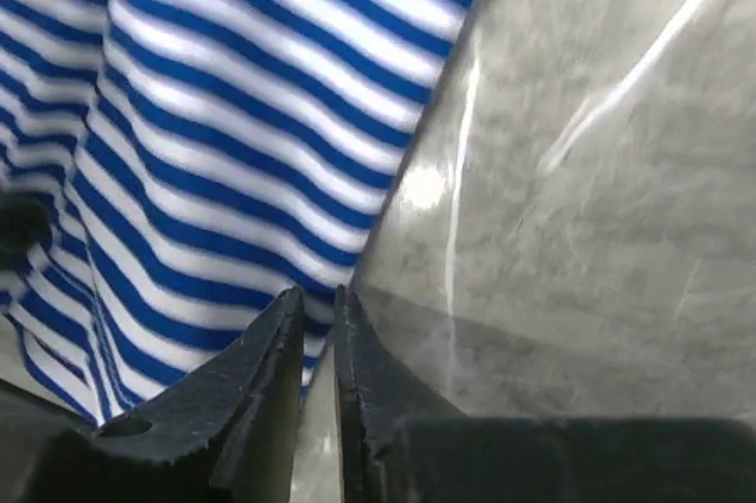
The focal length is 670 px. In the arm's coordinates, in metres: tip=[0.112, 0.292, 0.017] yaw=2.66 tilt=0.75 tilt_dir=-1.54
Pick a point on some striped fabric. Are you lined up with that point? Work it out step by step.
Striped fabric: pixel (183, 31)
Spot straight below the gripper: (322, 304)
Gap right in the image ≈ -0.024 m
Gap up in the image ≈ 0.061 m
Image right, in the arm's axes = (cos(yaw), sin(yaw)) = (cos(2.66), sin(2.66)) = (-0.886, 0.463)
Image up, in the arm's axes = (-sin(yaw), cos(yaw)) = (-0.463, -0.886)
Move = gap right × image right + gap up × image up = -0.024 × (-0.886, 0.463) + 0.061 × (-0.463, -0.886) = (-0.007, -0.065) m
Goal = tip + move = (0.112, 0.292) + (-0.007, -0.065) = (0.105, 0.227) m
Distance to move = √((-0.007)² + (-0.065)²) = 0.065 m
Lined up (within 0.02 m)? 0.065 ≥ 0.02, so no
